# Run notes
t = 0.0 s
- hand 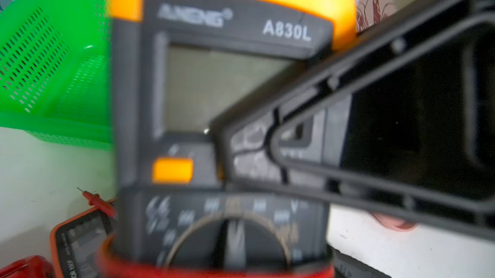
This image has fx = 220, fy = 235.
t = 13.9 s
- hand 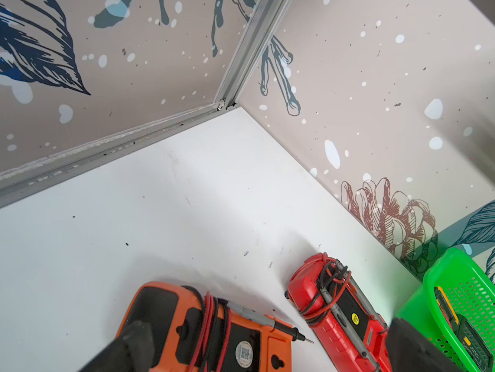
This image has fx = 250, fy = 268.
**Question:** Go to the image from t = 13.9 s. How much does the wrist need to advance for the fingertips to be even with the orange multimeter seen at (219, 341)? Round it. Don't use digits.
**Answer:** Three inches.

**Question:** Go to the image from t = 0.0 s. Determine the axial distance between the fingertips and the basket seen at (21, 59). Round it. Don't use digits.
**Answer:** Ten inches.

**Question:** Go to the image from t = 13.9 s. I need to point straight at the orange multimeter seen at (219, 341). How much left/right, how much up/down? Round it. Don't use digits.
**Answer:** Left by two inches and down by five inches.

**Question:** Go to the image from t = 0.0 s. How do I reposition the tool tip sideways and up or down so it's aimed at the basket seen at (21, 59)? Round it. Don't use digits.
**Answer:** Left by eleven inches and up by two inches.

